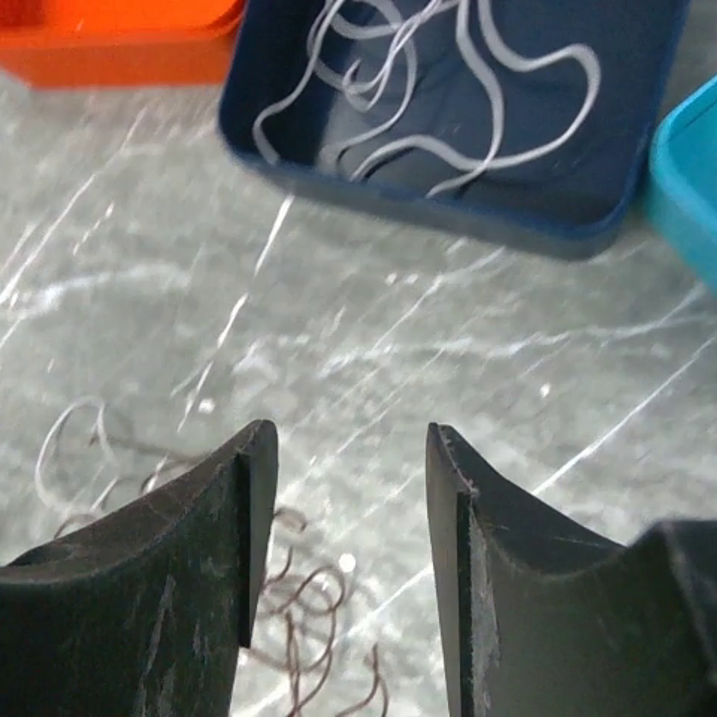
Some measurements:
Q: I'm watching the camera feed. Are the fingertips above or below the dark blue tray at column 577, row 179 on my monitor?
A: below
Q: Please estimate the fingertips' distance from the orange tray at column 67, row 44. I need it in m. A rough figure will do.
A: 0.29
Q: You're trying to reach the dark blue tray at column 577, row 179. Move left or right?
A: right
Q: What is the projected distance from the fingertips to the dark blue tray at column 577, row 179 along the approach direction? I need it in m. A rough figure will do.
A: 0.18
